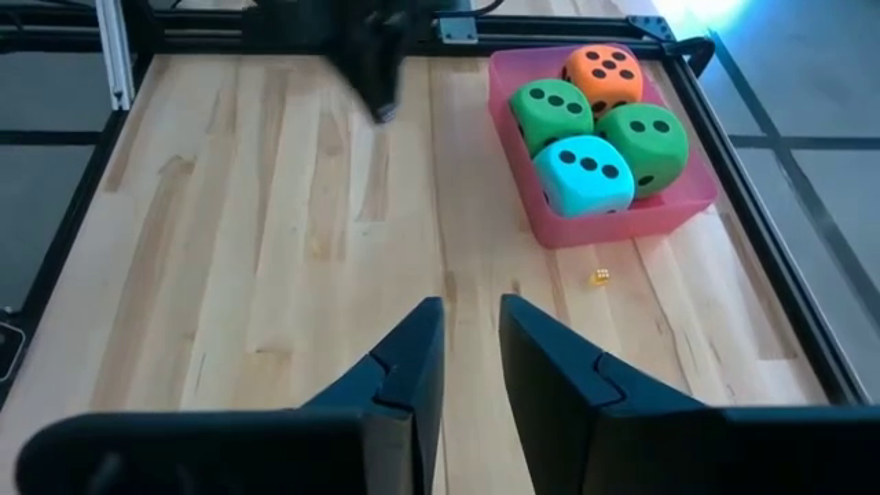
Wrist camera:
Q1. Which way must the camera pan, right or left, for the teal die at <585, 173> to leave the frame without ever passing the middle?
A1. left

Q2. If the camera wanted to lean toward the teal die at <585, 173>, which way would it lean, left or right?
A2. right

